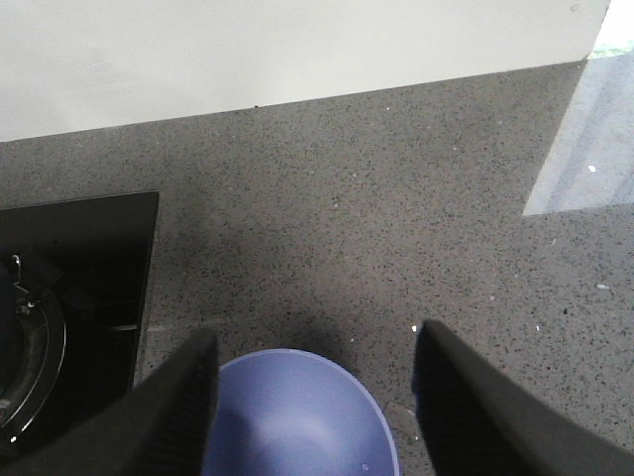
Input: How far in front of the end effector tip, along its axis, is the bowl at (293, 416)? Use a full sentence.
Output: The along-axis distance from the fingertips to the bowl at (293, 416) works out to 18.8 centimetres.
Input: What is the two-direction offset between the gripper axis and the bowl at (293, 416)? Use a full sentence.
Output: The sideways and vertical offset from the gripper's axis to the bowl at (293, 416) is 1.8 centimetres to the left and 18.4 centimetres down.
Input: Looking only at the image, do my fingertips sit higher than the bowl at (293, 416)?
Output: Yes.
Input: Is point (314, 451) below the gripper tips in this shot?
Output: Yes.
